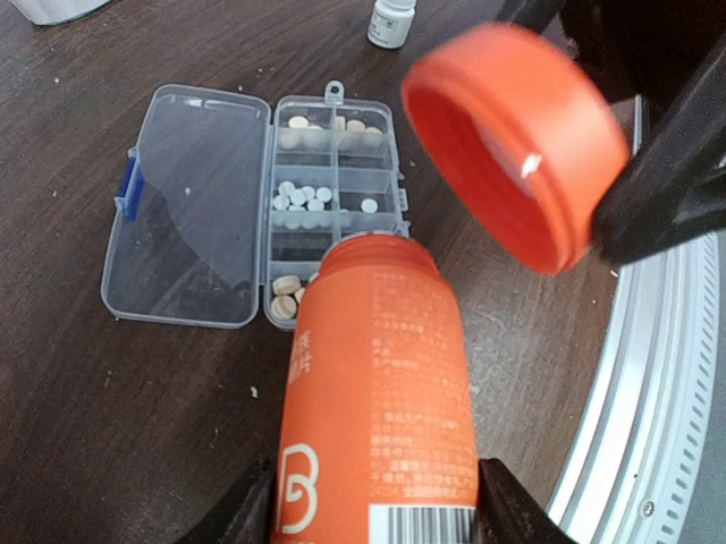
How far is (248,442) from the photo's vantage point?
0.14m

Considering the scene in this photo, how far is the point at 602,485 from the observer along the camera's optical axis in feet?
0.55

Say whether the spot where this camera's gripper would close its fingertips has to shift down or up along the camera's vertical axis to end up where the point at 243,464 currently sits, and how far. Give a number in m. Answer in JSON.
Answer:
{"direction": "down", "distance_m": 0.022}

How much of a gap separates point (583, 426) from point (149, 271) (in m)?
0.24

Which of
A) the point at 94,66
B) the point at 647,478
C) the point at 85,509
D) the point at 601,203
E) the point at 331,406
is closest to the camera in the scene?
the point at 601,203

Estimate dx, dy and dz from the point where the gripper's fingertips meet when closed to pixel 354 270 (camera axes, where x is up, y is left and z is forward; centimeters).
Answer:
(5.7, 0.6, 1.0)

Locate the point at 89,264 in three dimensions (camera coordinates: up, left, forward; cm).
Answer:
(0.9, 14.1, 15.4)

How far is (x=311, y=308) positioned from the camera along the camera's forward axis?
0.344ft

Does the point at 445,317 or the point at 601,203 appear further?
the point at 445,317

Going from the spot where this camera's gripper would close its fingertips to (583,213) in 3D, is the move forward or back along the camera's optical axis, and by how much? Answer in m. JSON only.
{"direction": "back", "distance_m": 0.040}

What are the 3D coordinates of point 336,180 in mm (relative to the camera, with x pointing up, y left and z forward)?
(53, 19, 190)

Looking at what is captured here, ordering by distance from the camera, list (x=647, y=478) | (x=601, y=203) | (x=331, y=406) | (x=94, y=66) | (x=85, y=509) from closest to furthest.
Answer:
(x=601, y=203), (x=331, y=406), (x=85, y=509), (x=647, y=478), (x=94, y=66)

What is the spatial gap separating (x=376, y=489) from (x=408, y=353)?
0.03 m

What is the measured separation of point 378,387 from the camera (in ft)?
0.27

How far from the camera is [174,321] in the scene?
0.504 ft

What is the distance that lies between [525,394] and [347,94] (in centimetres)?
20.6

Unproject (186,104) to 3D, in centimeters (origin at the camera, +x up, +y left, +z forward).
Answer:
(10.8, 11.3, 19.5)

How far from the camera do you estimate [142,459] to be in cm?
13.1

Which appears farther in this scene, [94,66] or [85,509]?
[94,66]

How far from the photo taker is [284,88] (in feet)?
0.71

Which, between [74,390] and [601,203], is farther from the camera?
[74,390]

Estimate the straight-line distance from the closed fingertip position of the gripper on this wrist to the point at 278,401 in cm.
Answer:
7.4

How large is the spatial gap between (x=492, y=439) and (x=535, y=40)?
0.547 ft

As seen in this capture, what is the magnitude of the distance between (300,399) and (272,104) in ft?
0.62

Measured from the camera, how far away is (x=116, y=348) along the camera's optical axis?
14.5 cm

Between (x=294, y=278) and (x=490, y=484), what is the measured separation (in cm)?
12.1

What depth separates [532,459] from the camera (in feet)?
0.55
